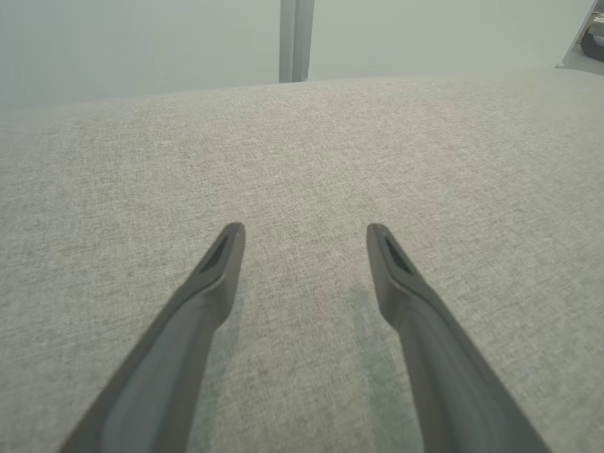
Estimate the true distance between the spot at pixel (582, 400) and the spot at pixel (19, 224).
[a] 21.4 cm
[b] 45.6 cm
a
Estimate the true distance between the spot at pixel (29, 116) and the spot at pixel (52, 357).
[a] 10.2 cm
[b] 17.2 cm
b
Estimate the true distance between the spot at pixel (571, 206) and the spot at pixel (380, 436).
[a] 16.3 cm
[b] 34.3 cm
a
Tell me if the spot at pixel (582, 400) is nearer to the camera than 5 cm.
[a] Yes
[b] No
b
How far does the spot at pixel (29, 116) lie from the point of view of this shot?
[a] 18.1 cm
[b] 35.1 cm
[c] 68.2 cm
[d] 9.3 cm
a
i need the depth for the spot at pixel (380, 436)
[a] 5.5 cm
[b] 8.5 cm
b
